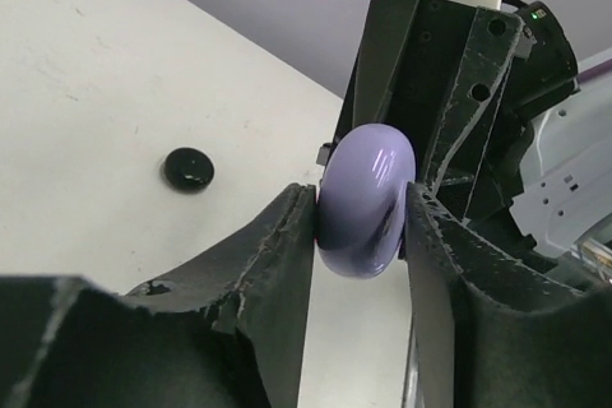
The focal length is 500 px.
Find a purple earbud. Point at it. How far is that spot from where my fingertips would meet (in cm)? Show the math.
Where the fingertips would meet: at (359, 194), depth: about 14.9 cm
Purple earbud: at (371, 166), depth: about 14.4 cm
Ahead = object depth - fingertip depth = 14.4 - 14.9 = -0.5 cm
Right of the fingertips: about 0.4 cm
Down from the fingertips: about -0.9 cm
Distance = sqrt(ahead^2 + right^2 + down^2) = sqrt((-0.5)^2 + 0.4^2 + (-0.9)^2) = 1.1 cm
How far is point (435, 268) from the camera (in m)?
0.08
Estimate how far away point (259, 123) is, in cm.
62.4
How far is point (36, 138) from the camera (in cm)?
43.8
